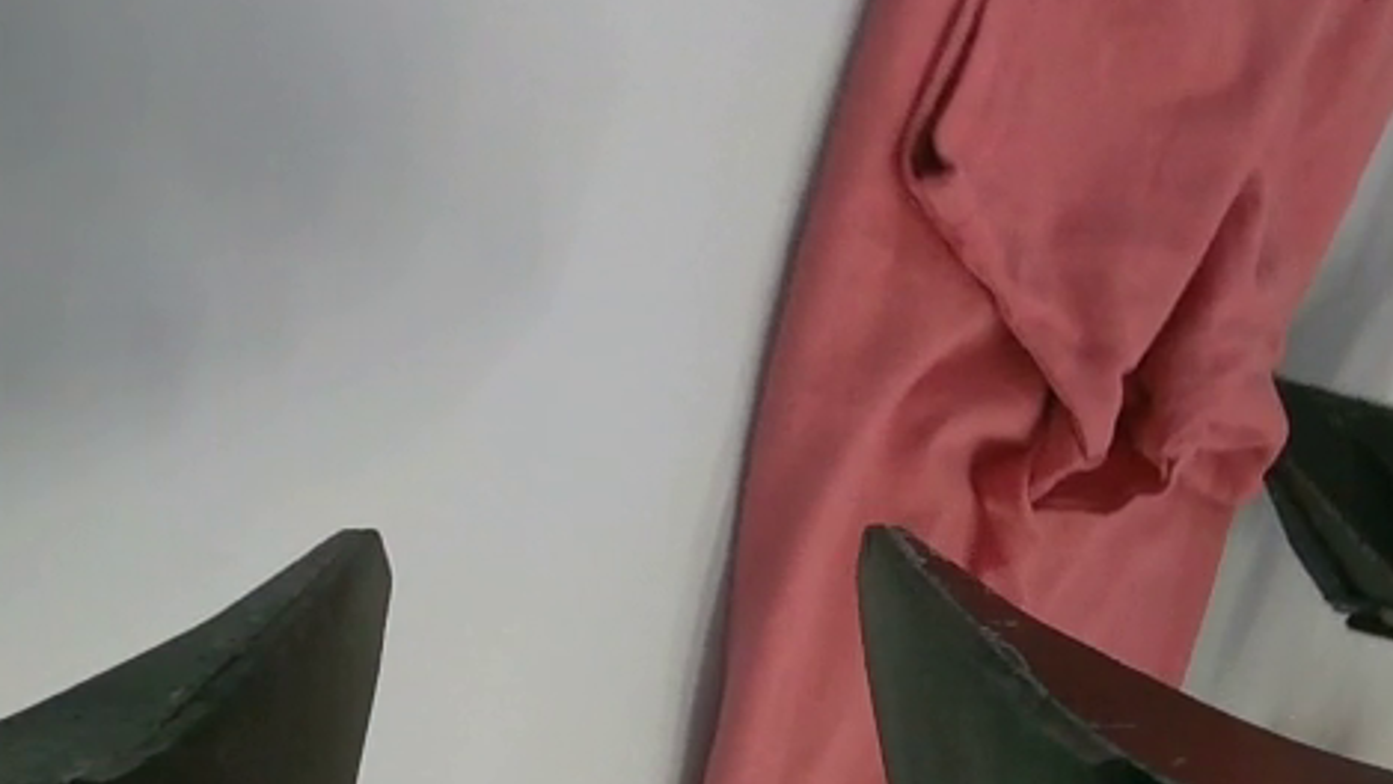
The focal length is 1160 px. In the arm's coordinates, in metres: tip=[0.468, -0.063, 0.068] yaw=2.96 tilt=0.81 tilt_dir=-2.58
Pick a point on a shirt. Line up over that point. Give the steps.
Shirt: at (1097, 144)
Spot straight below the gripper: (422, 436)
Offset right in the picture ≈ 0.186 m
Offset up in the picture ≈ 0.030 m
Picture right, in the arm's axes = (cos(yaw), sin(yaw)) = (cos(2.96), sin(2.96)) = (-0.984, 0.181)
Picture up, in the arm's axes = (-sin(yaw), cos(yaw)) = (-0.181, -0.984)
Move = offset right × picture right + offset up × picture up = 0.186 × (-0.984, 0.181) + 0.030 × (-0.181, -0.984) = (-0.188, 0.004) m
Goal = tip + move = (0.468, -0.063) + (-0.188, 0.004) = (0.280, -0.059) m
Distance to move = √((-0.188)² + 0.004²) = 0.188 m
Already lined up (within 0.02 m)? 0.188 ≥ 0.02, so no
